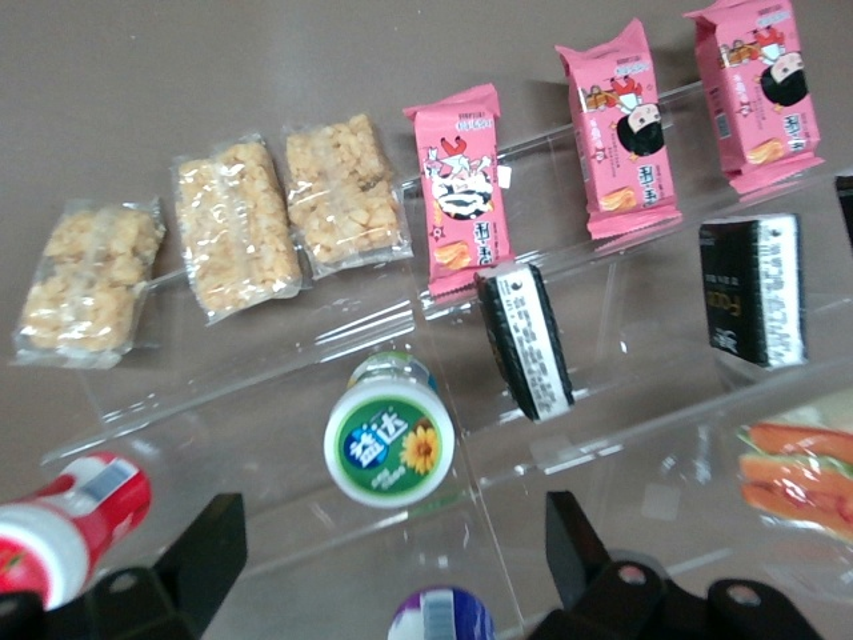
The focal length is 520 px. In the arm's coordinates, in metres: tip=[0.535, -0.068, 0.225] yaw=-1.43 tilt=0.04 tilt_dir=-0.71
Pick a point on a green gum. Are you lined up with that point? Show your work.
Green gum: at (388, 444)
Spot straight below the gripper: (405, 433)
Offset right in the image ~ -0.008 m
Offset up in the image ~ -0.005 m
Image right, in the arm's axes = (cos(yaw), sin(yaw)) = (cos(-1.43), sin(-1.43)) = (0.140, -0.990)
Image up, in the arm's axes = (-sin(yaw), cos(yaw)) = (0.990, 0.140)
Move = offset right * image right + offset up * image up = -0.008 * (0.140, -0.990) + (-0.005) * (0.990, 0.140) = (-0.006, 0.007) m
Goal = tip + move = (0.535, -0.068) + (-0.006, 0.007) = (0.529, -0.061) m
Length of the move = sqrt((-0.006)**2 + 0.007**2) = 0.009 m
Lined up (within 0.02 m)? 0.009 < 0.02, so yes
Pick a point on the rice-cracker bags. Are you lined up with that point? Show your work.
Rice-cracker bags: at (237, 243)
Spot straight below the gripper: (405, 433)
Offset right in the image ~ -0.110 m
Offset up in the image ~ 0.087 m
Image right, in the arm's axes = (cos(yaw), sin(yaw)) = (cos(-1.43), sin(-1.43)) = (0.140, -0.990)
Image up, in the arm's axes = (-sin(yaw), cos(yaw)) = (0.990, 0.140)
Move = offset right * image right + offset up * image up = -0.110 * (0.140, -0.990) + 0.087 * (0.990, 0.140) = (0.071, 0.121) m
Goal = tip + move = (0.535, -0.068) + (0.071, 0.121) = (0.606, 0.053) m
Length of the move = sqrt(0.071**2 + 0.121**2) = 0.140 m
Lined up (within 0.02 m)? 0.140 >= 0.02, so no
